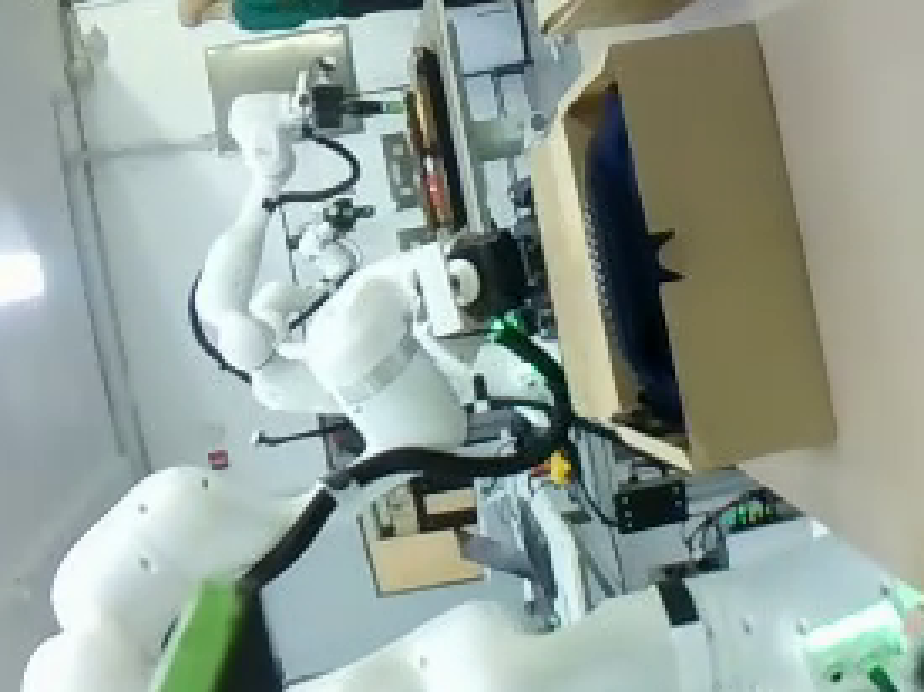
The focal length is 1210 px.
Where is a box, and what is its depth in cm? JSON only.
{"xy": [707, 146], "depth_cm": 64.7}
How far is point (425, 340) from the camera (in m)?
1.11
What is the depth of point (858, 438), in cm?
62.7
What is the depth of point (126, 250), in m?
6.17
